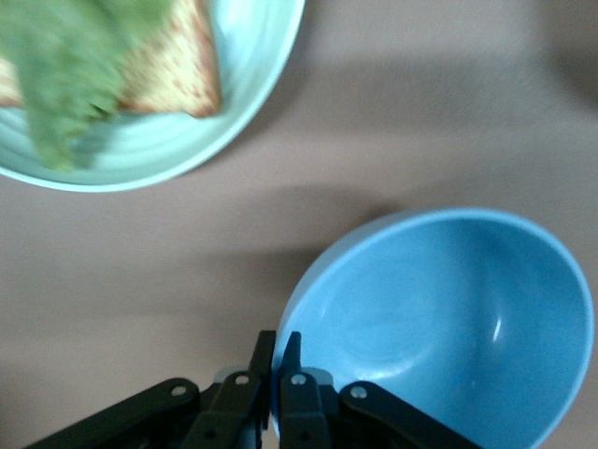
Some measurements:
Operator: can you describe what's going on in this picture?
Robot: a black gripper is at the rim of a blue bowl on a plain greyish-beige surface. in the top left there's a pale turquoise plate with what looks like bread and a leafy green on it. the picture is a bit blurry and there are soft shadows on the surface.
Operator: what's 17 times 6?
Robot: 17 times 6 is 102.
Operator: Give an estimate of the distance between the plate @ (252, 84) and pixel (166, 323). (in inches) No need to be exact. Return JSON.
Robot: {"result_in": 6}
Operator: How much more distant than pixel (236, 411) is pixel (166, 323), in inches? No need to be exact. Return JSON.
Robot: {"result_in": 5}
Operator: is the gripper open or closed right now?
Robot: it looks nearly closed, with its fingers pinched around the bowl's rim.
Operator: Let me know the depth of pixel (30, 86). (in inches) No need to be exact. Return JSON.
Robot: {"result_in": 6}
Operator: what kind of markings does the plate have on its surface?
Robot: faint curved ridges or rings
